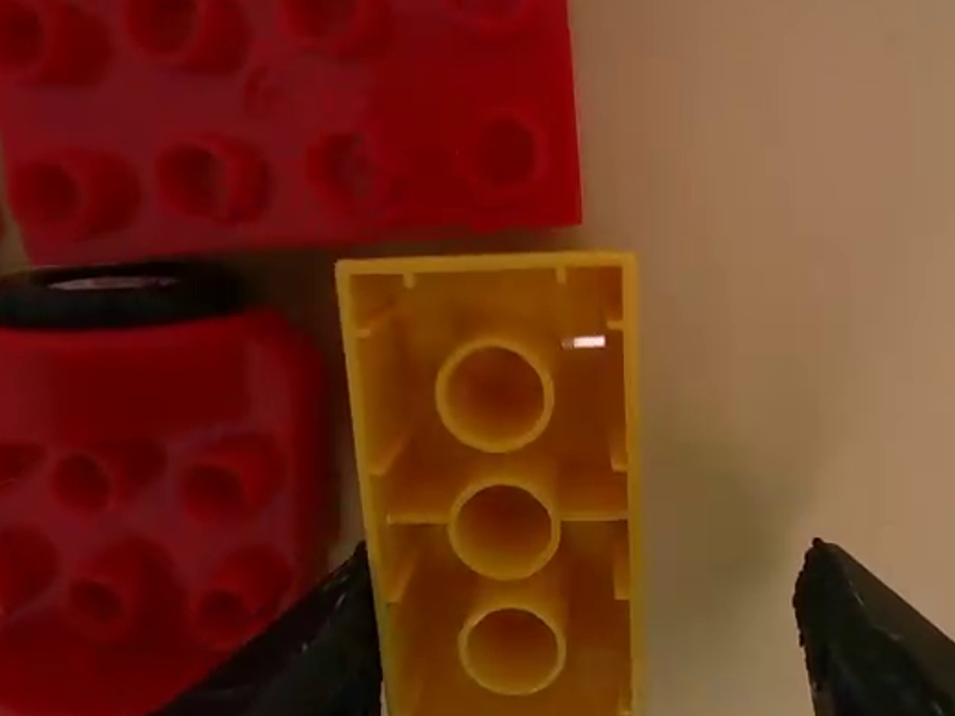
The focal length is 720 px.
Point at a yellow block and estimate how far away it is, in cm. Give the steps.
Position in the image: (506, 519)
Endpoints: (363, 509), (637, 505)
Span in the image = √((637 - 363)² + (509 - 505)²) = 274 px
Real span ≈ 3.1 cm
Distance = focal length × real span / span in the image = 720 × 3.1 / 274 = 8.1 cm
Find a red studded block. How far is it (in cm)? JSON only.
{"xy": [265, 87], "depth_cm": 7.6}
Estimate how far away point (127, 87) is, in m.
0.076
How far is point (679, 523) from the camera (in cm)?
10.7
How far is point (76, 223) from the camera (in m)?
0.078
